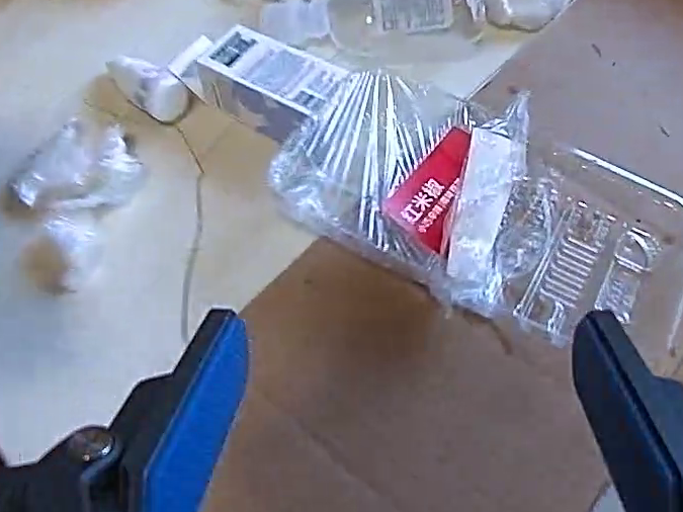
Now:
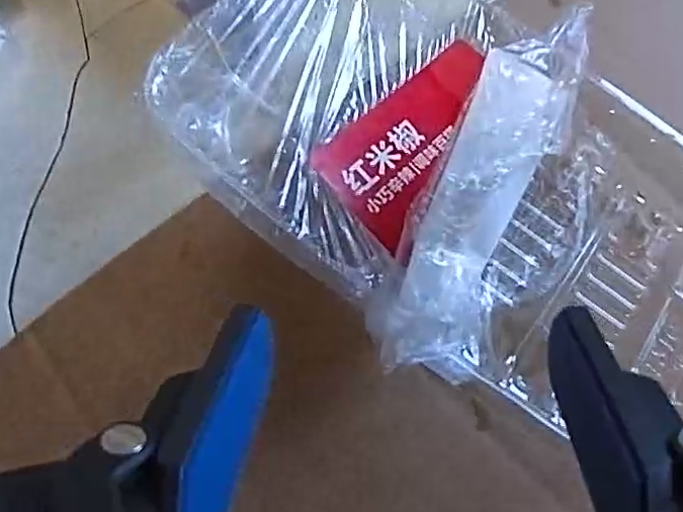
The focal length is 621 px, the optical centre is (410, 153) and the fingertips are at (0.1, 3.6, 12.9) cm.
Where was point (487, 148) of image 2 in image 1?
[480, 184]
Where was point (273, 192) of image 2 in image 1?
[364, 230]
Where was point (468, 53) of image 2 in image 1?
[461, 133]
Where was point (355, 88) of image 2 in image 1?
[398, 165]
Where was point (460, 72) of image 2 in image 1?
[458, 145]
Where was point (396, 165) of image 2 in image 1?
[430, 204]
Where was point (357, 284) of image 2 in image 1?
[422, 271]
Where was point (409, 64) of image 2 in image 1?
[427, 146]
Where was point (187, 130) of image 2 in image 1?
[296, 206]
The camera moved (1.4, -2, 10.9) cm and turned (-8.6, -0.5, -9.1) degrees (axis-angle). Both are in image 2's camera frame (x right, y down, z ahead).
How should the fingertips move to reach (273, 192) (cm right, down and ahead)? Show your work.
In image 1: (364, 230)
Lens distortion: small
Corrected for the turn = (364, 230) rotated by (8.6, 0.5, 9.1) degrees = (366, 129)
Shift in x = 366 - 273 = 93 px
Pixels from centre = 366 - 410 = -44 px
Depth = (focal length * move right - pixels from centre * move ahead) / shift = (621 * 1.4 - (-44) * 10.9) / 93 = (869.4 - (-479.6)) / 93 = 1349 / 93 = 14.5 cm
Right of the camera = (x - centre x) * depth / focal length = (273 - 410) * 14.5 / 621 = -3.2 cm
Down from the camera = (y - centre y) * depth / focal length = (192 - 153) * 14.5 / 621 = 0.9 cm
From the fingertips = (right, down, depth) - fingertips = (-3.2, 0.9, 14.5) - (0.1, 3.6, 12.9) = (-3.3, -2.7, 1.6) cm
Is that point where the fingertips would close? no
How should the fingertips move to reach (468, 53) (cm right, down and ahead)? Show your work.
In image 1: (461, 133)
Lens distortion: small
Corrected for the turn = (461, 133) rotated by (8.6, 0.5, 9.1) degrees = (477, 48)
Shift in x = 477 - 468 = 9 px, too small to triangulate
Depth by eye ≈ 17.2 cm
Right of the camera = (x - centre x) * depth / focal length = (468 - 410) * 17.2 / 621 = 1.6 cm
Down from the camera = (y - centre y) * depth / focal length = (53 - 153) * 17.2 / 621 = -2.8 cm
From the fingertips = (right, down, depth) - fingertips = (1.6, -2.8, 17.2) - (0.1, 3.6, 12.9) = (1.5, -6.4, 4.3) cm
Is that point where the fingertips would close? no
